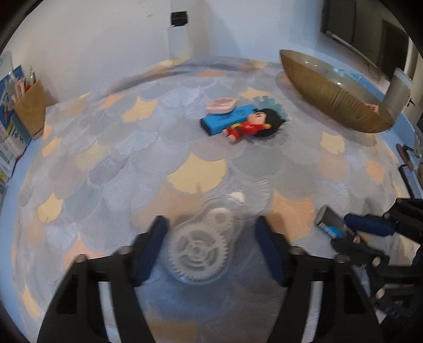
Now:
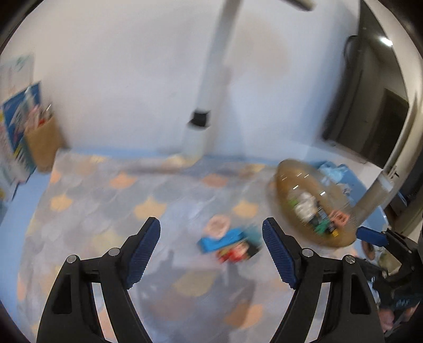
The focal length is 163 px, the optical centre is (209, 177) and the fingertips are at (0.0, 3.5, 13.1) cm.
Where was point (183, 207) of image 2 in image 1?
[177, 95]
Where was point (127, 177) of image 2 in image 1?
[116, 95]
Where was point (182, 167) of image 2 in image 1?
[171, 67]
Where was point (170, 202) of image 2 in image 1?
[161, 95]
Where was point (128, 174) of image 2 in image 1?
[116, 92]
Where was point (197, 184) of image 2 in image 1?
[192, 78]
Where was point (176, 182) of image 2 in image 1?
[168, 80]
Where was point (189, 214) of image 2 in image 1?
[185, 101]
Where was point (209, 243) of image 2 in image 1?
[214, 121]
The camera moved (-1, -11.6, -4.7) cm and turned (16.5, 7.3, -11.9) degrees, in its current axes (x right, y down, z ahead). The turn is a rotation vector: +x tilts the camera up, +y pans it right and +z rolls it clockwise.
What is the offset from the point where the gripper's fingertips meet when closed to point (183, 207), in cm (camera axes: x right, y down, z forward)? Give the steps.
In image 1: (177, 95)
Lens distortion: too large to triangulate
Depth ≈ 27.9 cm
Right of the camera ≈ -4.5 cm
Down from the camera ≈ 5.3 cm
Offset = (right, down, depth) - fingertips = (-4.5, 5.3, 27.9) - (0.0, 3.5, 13.1) = (-4.5, 1.8, 14.8) cm
Would the fingertips close on that exact spot? no
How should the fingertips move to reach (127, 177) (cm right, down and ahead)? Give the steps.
In image 1: (116, 95)
Lens distortion: too large to triangulate
Depth ≈ 29.9 cm
Right of the camera ≈ -16.4 cm
Down from the camera ≈ 0.1 cm
Offset = (right, down, depth) - fingertips = (-16.4, 0.1, 29.9) - (0.0, 3.5, 13.1) = (-16.4, -3.4, 16.8) cm
Would the fingertips close on that exact spot? no
